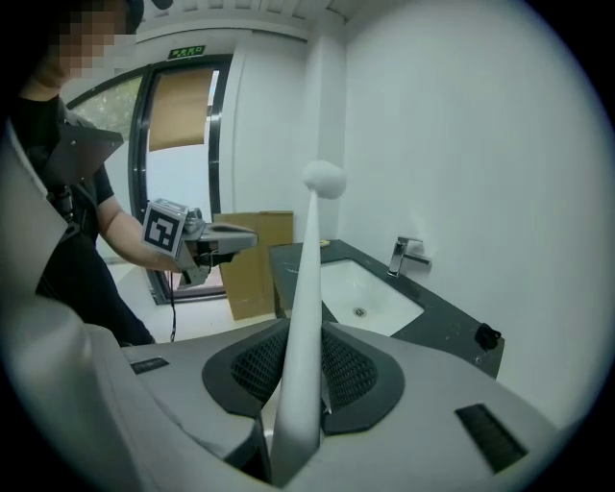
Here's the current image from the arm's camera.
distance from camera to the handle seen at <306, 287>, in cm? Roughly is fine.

12

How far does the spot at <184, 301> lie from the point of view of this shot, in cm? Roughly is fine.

141

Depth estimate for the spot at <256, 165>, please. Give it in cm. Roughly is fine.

110

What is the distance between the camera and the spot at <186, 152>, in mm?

1055

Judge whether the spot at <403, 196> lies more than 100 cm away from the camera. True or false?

False

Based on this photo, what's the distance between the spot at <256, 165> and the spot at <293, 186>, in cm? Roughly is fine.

37

